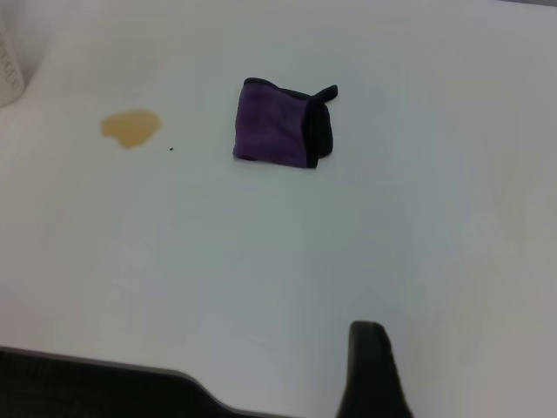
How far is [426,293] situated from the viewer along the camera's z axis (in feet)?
1.676

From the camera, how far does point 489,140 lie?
24.22 inches

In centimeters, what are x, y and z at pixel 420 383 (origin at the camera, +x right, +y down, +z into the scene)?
(12.8, 14.8, 46.5)

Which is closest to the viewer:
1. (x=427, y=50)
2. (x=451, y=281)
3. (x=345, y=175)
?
(x=451, y=281)

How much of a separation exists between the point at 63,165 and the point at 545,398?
526mm

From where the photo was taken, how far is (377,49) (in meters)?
0.694

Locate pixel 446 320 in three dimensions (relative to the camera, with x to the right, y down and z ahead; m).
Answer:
(0.161, 0.100, 0.497)

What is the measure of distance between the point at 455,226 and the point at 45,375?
41.6 centimetres

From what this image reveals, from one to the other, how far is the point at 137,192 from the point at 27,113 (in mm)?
180

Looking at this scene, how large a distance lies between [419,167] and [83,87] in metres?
0.410

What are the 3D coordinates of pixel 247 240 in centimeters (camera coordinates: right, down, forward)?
(-2.7, 2.8, 53.8)

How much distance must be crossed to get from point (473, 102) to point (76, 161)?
0.470 meters

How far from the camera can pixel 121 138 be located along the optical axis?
1.987ft

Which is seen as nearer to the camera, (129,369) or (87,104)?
(129,369)

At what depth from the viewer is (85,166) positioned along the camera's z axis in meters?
0.584

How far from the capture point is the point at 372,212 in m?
0.559

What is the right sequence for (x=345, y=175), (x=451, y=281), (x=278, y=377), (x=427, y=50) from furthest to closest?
(x=427, y=50)
(x=345, y=175)
(x=451, y=281)
(x=278, y=377)

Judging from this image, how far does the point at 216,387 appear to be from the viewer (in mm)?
460

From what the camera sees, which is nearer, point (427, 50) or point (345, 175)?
point (345, 175)

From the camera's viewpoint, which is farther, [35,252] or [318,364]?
[35,252]

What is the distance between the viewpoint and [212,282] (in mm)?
512

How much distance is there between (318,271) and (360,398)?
431mm

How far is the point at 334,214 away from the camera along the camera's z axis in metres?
0.557
